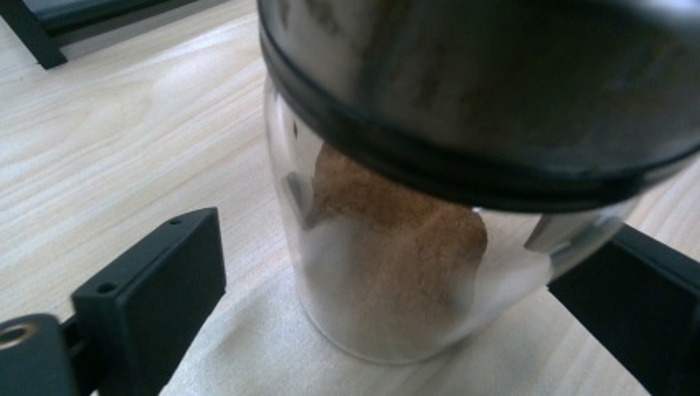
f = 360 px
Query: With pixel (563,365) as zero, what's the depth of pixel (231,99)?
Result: 6.9 cm
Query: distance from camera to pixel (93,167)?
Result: 15.6 cm
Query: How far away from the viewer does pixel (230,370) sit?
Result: 11.8 cm
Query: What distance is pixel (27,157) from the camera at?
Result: 15.8 cm
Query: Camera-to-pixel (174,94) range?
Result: 18.6 cm
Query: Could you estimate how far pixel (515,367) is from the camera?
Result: 11.8 cm
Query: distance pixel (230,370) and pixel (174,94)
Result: 14.0 cm
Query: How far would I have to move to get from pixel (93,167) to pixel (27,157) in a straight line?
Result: 3.1 cm
